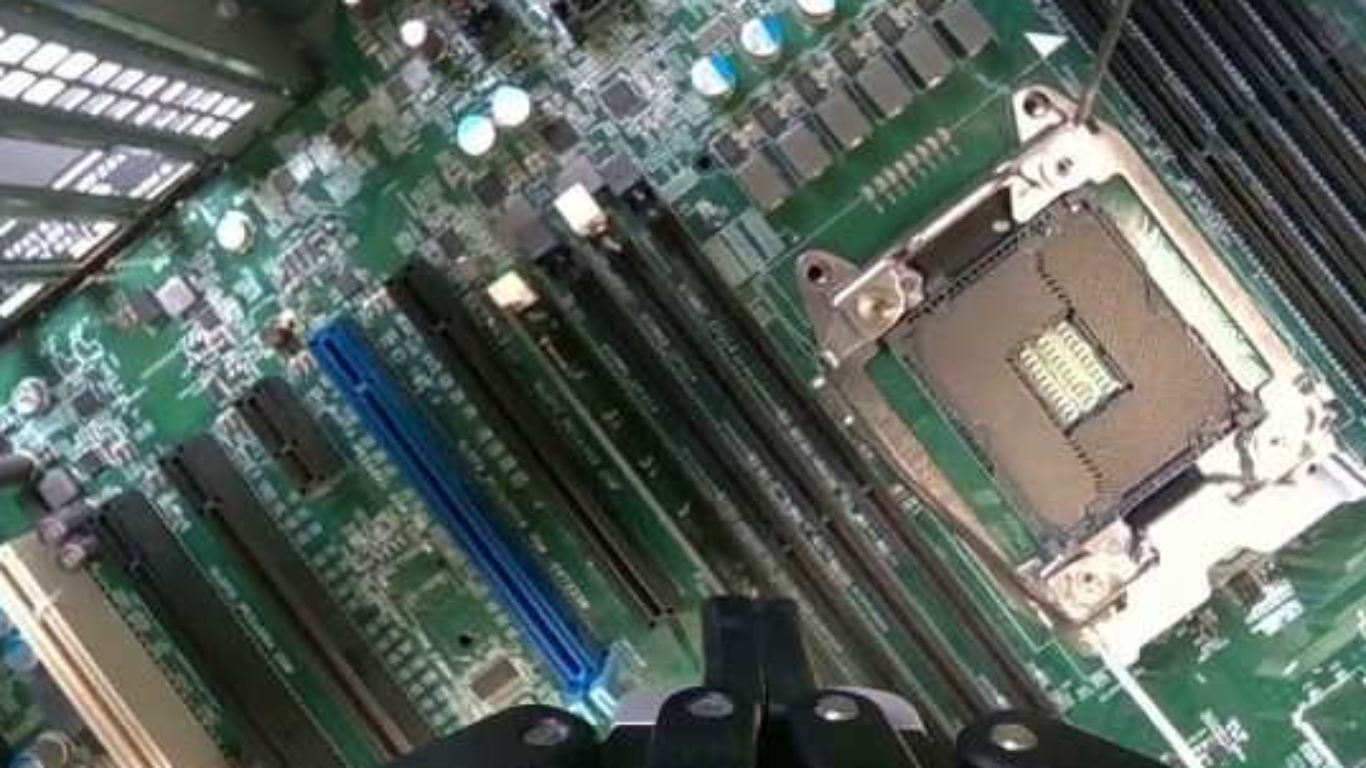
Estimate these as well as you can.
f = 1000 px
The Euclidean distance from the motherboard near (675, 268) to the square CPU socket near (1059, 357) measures 3 inches.
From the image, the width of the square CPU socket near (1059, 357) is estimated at 2 inches.
